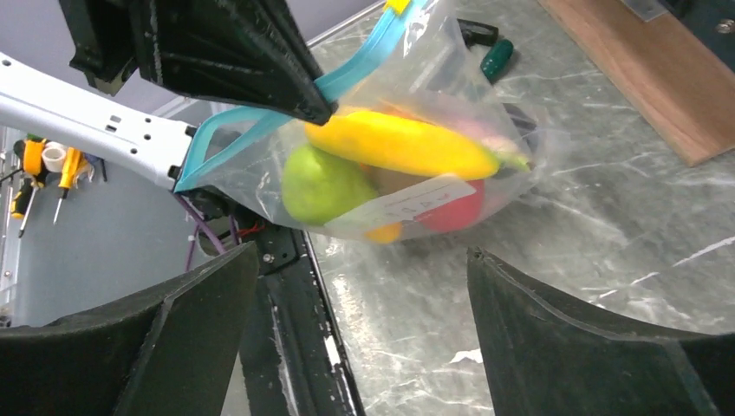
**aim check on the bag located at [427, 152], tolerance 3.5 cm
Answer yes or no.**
no

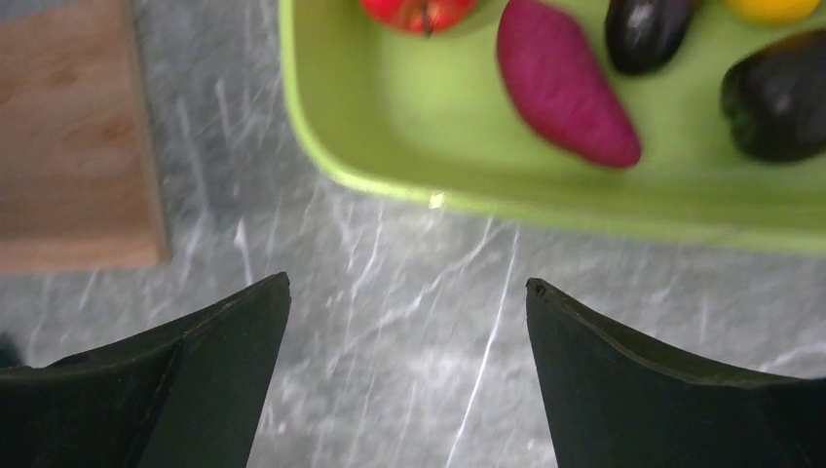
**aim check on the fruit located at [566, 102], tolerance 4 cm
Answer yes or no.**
no

